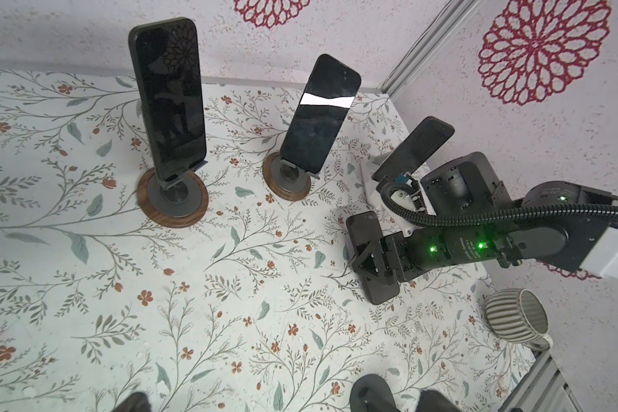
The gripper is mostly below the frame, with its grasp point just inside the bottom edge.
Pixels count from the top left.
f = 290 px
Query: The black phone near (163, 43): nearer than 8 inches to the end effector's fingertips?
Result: No
